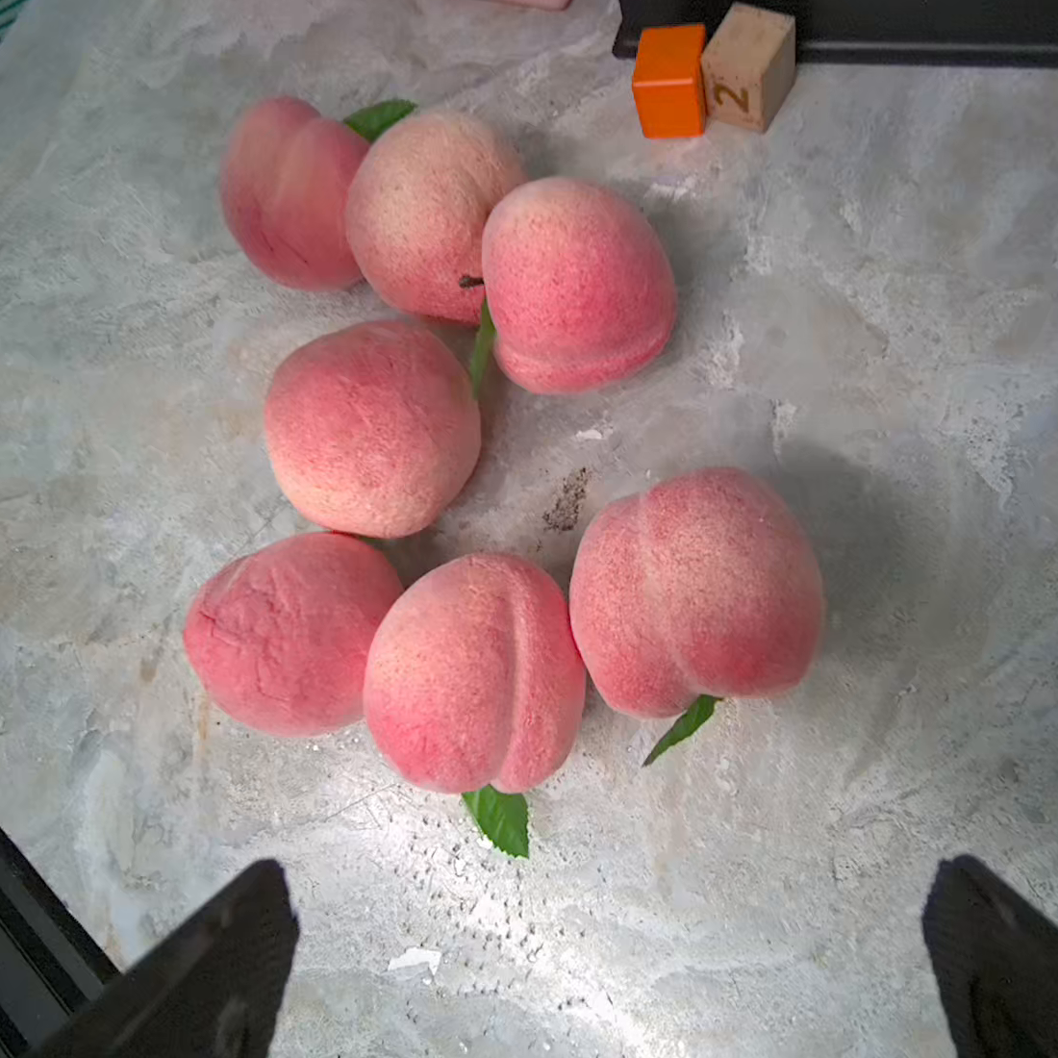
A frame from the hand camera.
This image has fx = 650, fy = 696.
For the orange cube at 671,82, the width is 0.031 m.
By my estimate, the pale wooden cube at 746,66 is 0.270 m from the camera.
